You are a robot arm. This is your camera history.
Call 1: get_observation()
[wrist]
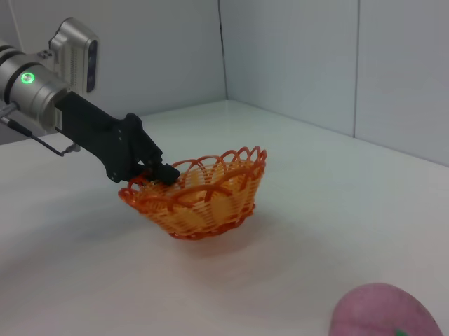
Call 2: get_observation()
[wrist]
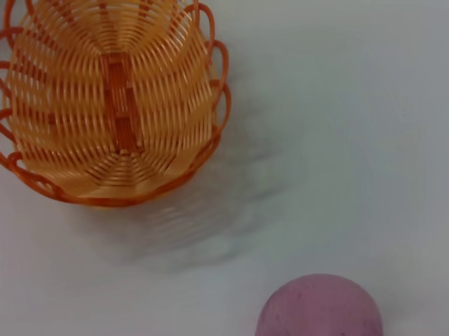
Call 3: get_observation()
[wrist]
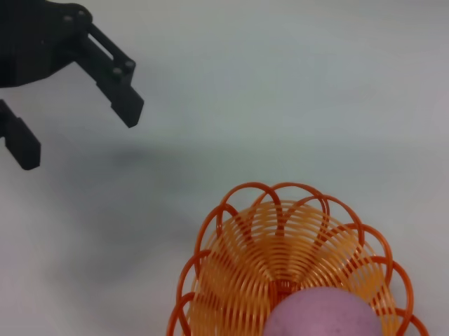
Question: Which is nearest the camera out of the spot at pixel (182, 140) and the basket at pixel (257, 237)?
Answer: The basket at pixel (257, 237)

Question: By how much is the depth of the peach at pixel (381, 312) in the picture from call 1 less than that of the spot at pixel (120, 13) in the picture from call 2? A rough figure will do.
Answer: 0.04 m

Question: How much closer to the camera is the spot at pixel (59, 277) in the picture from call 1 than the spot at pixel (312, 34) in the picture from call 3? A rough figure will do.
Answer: 0.10 m

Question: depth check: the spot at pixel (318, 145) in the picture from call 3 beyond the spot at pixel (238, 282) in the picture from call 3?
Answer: Yes

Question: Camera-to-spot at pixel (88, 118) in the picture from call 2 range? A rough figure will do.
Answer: 0.25 m

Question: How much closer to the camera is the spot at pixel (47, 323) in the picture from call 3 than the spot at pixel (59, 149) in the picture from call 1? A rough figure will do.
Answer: 0.49 m

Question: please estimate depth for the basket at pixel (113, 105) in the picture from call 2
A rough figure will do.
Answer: 0.26 m

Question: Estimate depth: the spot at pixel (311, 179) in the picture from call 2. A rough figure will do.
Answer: 0.25 m

